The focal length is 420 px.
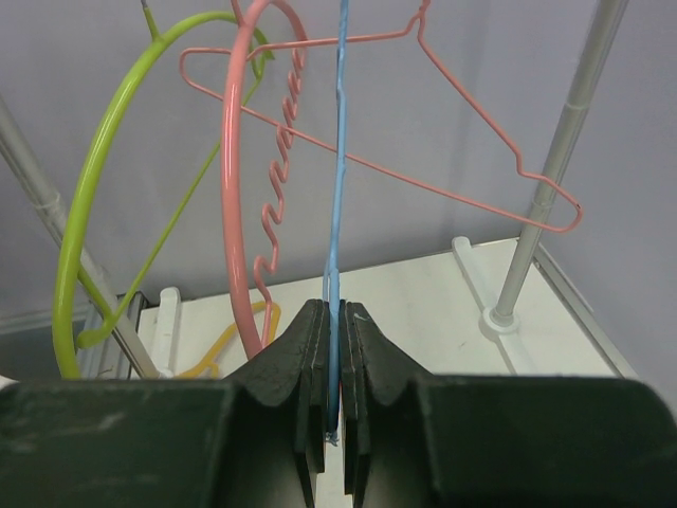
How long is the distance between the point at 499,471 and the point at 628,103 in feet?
2.205

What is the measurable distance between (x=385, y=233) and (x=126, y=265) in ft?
1.489

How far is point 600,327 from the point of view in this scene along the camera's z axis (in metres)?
0.655

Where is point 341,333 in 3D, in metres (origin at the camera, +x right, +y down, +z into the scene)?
(0.001, 0.022, 0.115)

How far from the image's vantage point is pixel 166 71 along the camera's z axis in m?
0.504

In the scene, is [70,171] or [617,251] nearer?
[70,171]

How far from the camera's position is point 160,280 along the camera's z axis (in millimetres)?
740

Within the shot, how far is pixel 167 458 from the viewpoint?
0.097 ft

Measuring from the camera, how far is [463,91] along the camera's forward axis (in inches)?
23.20

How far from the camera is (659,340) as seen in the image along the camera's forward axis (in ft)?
1.852

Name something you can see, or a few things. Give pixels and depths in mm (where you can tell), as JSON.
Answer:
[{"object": "rack pole", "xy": [555, 159], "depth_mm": 428}, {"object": "blue hanger", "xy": [337, 191]}]

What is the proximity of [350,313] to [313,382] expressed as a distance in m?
0.047

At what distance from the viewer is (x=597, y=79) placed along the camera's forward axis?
0.361 m

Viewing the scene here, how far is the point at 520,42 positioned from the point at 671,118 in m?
0.207

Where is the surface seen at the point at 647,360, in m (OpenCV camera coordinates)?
(0.447, 0.155, 0.590)

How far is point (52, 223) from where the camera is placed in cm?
36.4

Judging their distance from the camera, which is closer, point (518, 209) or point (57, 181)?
point (57, 181)

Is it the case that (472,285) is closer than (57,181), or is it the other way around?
(57,181)
